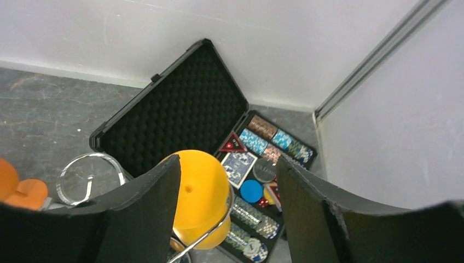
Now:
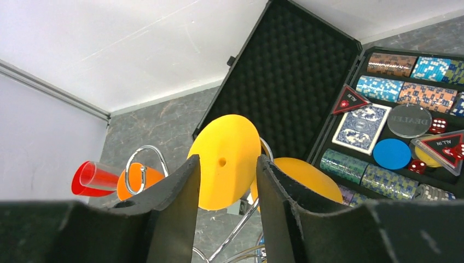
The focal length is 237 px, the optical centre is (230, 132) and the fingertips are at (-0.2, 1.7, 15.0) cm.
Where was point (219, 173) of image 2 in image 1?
[185, 197]
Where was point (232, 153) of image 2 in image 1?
[201, 183]
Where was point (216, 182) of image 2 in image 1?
[182, 205]
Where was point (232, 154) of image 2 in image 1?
[201, 184]
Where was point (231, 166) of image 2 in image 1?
[201, 194]
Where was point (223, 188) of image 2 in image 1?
[188, 211]
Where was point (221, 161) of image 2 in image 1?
[187, 188]
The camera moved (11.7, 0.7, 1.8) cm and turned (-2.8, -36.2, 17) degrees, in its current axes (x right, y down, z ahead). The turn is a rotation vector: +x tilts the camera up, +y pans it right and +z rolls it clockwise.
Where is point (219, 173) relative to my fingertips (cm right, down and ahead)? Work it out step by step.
Same point in image 1: (185, 197)
Lens distortion: small
Corrected for the turn = (185, 197) rotated by (2.8, 36.2, -17) degrees = (363, 178)
Disparity in x = 363 − 219 = 144 px
Pixels from centre = 363 − 230 = 133 px
Depth = (focal length × move right − pixels from centre × move ahead) / disparity = (237 × 11.7 − 133 × 1.8) / 144 = (2772.9 − 239.4) / 144 = 2533.5 / 144 = 17.6 cm
Right of the camera = (x − centre x) × depth / focal length = (219 − 230) × 17.6 / 237 = -0.8 cm
Down from the camera = (y − centre y) × depth / focal length = (173 − 132) × 17.6 / 237 = 3.0 cm
From the fingertips = (right, down, depth) − fingertips = (-0.8, 3.0, 17.6) − (-0.2, 1.7, 15.0) = (-0.6, 1.3, 2.6) cm
Would the fingertips close on that exact spot? no
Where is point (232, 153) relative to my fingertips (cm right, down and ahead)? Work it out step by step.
Same point in image 1: (201, 183)
Lens distortion: small
Corrected for the turn = (201, 183) rotated by (2.8, 36.2, -17) degrees = (378, 160)
Disparity in x = 378 − 232 = 146 px
Pixels from centre = 378 − 230 = 148 px
Depth = (focal length × move right − pixels from centre × move ahead) / disparity = (237 × 11.7 − 148 × 1.8) / 146 = (2772.9 − 266.4) / 146 = 2506.5 / 146 = 17.2 cm
Right of the camera = (x − centre x) × depth / focal length = (232 − 230) × 17.2 / 237 = 0.1 cm
Down from the camera = (y − centre y) × depth / focal length = (153 − 132) × 17.2 / 237 = 1.5 cm
From the fingertips = (right, down, depth) − fingertips = (0.1, 1.5, 17.2) − (-0.2, 1.7, 15.0) = (0.3, -0.2, 2.2) cm
Would the fingertips close on that exact spot? maybe
